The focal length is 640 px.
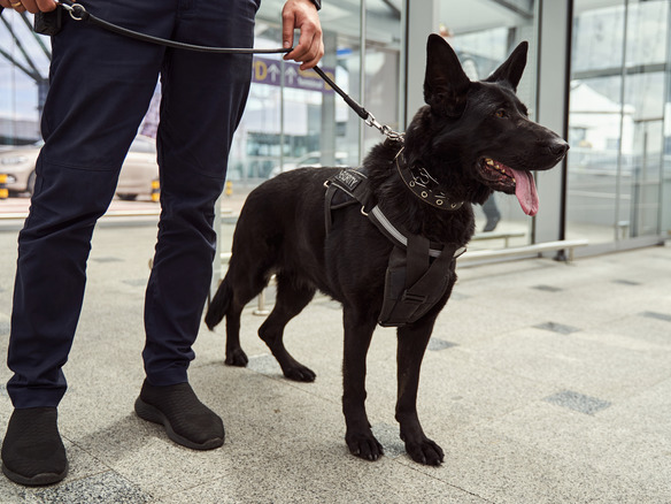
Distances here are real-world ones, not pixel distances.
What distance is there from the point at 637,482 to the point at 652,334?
1.65 meters

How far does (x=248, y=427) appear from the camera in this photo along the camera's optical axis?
64.6 inches

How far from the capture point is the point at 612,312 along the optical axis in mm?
3316

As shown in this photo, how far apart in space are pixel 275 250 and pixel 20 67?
6570 millimetres

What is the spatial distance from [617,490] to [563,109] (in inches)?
161

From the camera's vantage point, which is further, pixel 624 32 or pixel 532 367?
pixel 624 32

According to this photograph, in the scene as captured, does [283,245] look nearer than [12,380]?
No

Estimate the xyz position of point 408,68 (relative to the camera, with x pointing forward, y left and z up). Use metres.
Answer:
(3.90, -0.45, 1.13)

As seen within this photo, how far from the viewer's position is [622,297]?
3735 mm

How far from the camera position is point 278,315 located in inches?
80.5

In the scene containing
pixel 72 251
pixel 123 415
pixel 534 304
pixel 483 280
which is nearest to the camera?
pixel 72 251

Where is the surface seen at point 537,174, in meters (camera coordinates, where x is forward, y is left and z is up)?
(4.91, -1.57, 0.60)

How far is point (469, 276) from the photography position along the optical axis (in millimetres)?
4238

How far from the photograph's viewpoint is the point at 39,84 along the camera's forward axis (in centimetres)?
731

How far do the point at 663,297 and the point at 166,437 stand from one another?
3.27 m

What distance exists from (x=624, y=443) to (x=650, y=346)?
3.85ft

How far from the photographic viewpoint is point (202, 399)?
6.01ft

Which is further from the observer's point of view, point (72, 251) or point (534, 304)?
point (534, 304)

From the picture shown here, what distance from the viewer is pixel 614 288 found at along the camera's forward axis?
403cm

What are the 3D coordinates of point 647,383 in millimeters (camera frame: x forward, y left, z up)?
(2168, -1073, -452)

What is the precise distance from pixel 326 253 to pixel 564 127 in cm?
396

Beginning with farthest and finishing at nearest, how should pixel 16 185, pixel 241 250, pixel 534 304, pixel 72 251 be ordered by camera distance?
1. pixel 16 185
2. pixel 534 304
3. pixel 241 250
4. pixel 72 251

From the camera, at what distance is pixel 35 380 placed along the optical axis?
130 centimetres
